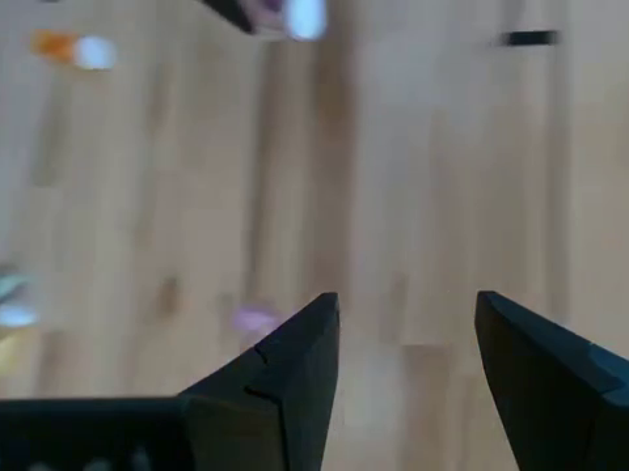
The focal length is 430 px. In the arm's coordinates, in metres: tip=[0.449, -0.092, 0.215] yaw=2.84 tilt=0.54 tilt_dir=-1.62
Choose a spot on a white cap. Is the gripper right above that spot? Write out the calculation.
White cap: at (96, 54)
Going straight down, the gripper lands at: (430, 305)
Error right in the picture ~ -0.287 m
Error up in the picture ~ 0.216 m
Picture right, in the arm's axes = (cos(yaw), sin(yaw)) = (cos(2.84), sin(2.84)) = (-0.955, 0.297)
Picture up, in the arm's axes = (-sin(yaw), cos(yaw)) = (-0.297, -0.955)
Move = error right * picture right + error up * picture up = -0.287 * (-0.955, 0.297) + 0.216 * (-0.297, -0.955) = (0.210, -0.292) m
Target = tip + move = (0.449, -0.092) + (0.210, -0.292) = (0.659, -0.384) m
Distance to move = sqrt(0.210**2 + (-0.292)**2) = 0.360 m
Lined up (within 0.02 m)? 0.360 >= 0.02, so no
